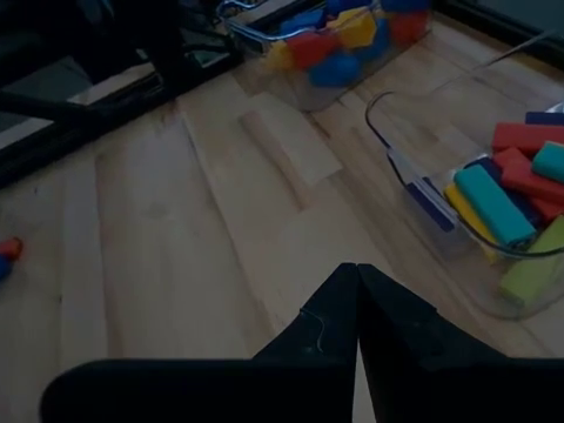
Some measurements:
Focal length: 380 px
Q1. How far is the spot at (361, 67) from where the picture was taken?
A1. Close to 48.0 cm.

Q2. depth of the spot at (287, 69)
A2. The camera is 48.9 cm from the spot at (287, 69).

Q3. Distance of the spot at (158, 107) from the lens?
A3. It's roughly 61.1 cm from the lens.

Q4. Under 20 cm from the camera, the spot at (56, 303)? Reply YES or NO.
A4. NO

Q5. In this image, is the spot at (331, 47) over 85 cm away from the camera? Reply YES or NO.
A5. NO

